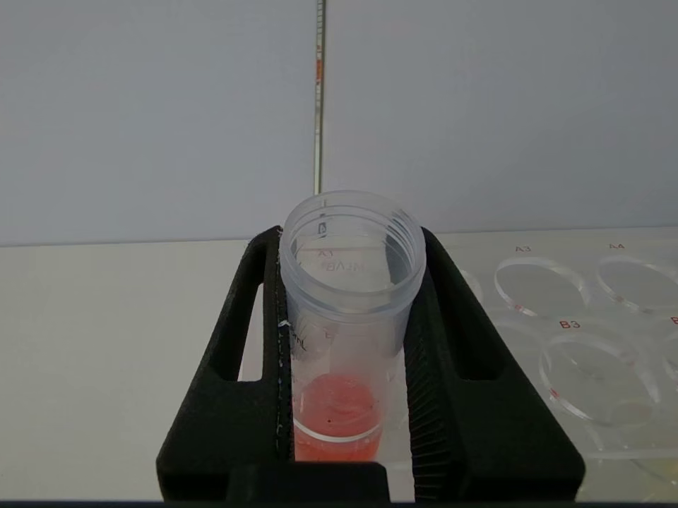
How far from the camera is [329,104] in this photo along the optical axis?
23.5cm

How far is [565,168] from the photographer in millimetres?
278

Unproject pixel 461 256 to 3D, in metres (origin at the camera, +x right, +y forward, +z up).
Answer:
(0.072, 0.279, -0.001)

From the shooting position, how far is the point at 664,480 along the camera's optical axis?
0.17 m

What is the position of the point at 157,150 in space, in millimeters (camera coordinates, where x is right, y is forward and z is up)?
(-97, 240, 55)

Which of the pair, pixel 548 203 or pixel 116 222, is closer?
pixel 116 222

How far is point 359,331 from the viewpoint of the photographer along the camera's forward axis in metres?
0.10

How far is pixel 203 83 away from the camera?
22.0cm

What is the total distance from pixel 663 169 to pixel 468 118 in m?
0.13

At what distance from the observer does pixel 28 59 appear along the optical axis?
8.00 inches

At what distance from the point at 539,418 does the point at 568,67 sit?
21.7cm

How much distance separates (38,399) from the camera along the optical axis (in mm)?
190

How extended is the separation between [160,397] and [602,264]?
0.25 meters

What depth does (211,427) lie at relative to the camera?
7.2 cm

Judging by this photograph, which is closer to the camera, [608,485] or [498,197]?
[608,485]

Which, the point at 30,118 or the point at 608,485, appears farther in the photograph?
the point at 30,118

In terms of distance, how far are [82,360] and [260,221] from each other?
0.405 ft
